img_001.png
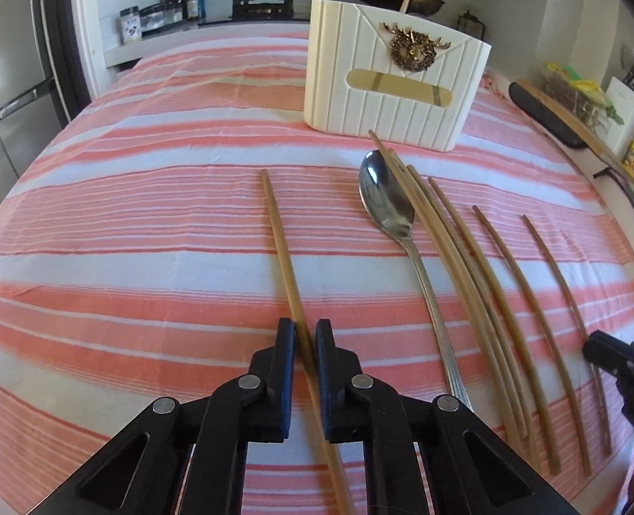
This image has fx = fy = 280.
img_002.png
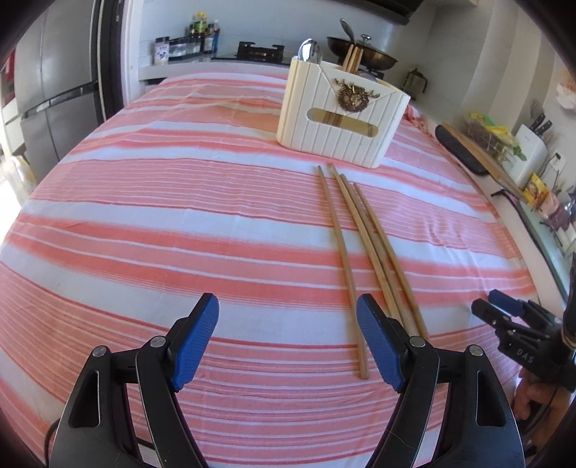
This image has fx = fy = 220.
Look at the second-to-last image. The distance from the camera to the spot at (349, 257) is 15.3cm.
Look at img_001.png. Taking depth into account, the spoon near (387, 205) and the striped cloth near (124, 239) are 16.8cm apart.
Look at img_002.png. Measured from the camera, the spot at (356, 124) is 24.5cm away.
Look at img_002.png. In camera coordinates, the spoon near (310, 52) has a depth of 25.1cm.
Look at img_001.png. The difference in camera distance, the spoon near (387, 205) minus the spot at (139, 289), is 4.2cm.
